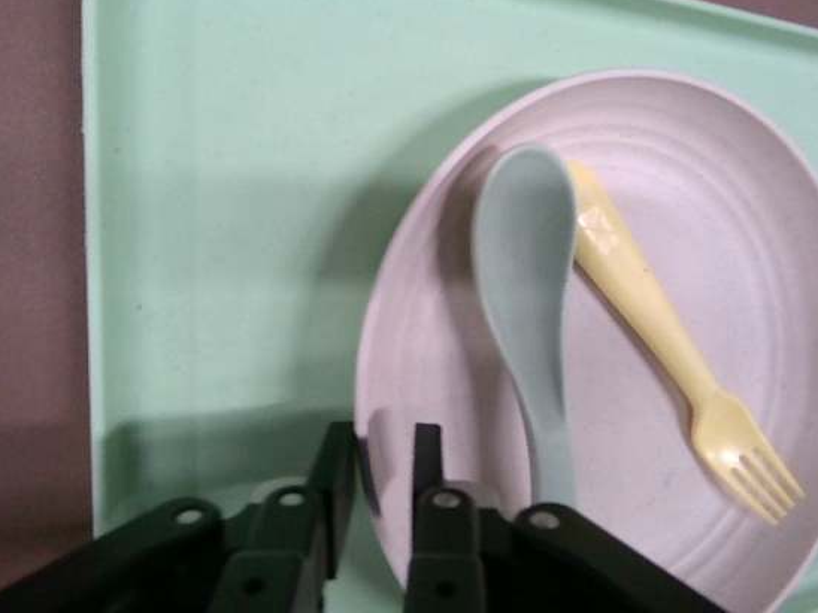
**from the fingertips, is the plate at (733, 221) under 30 cm away
Return a boolean.**
true

**Q: how far are the fingertips from the fork?**
13.3 cm

**Am I closer to the tray at (288, 60) or to the spoon?**
the spoon

